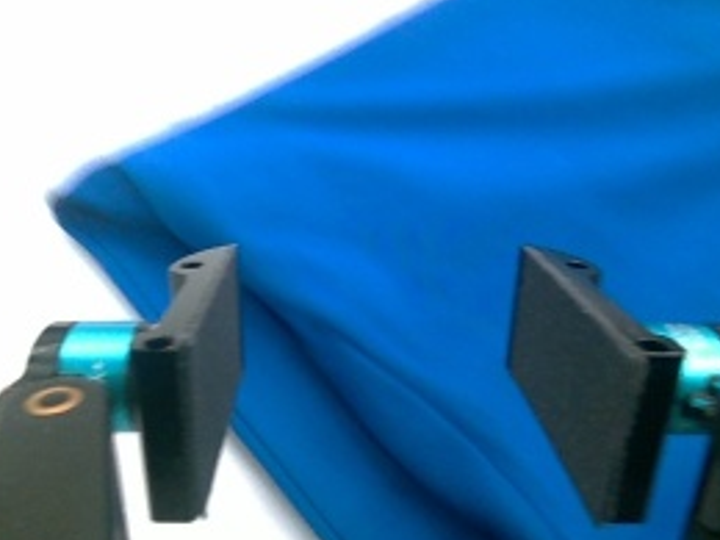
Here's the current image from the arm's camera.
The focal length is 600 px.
Of the spot at <682, 4> and the spot at <65, 214>, the camera is closer to the spot at <65, 214>.
The camera depth at the spot at <322, 306> is 0.178 meters.
The depth of the spot at <6, 95> is 0.208 meters.
From the lens, the spot at <433, 106> is about 0.225 meters away.
The spot at <366, 206> is at a depth of 0.200 meters.
From the lens, the spot at <355, 162> is about 0.206 meters away.
Measured point to point, the spot at <6, 95> and the spot at <65, 214> are 0.060 meters apart.
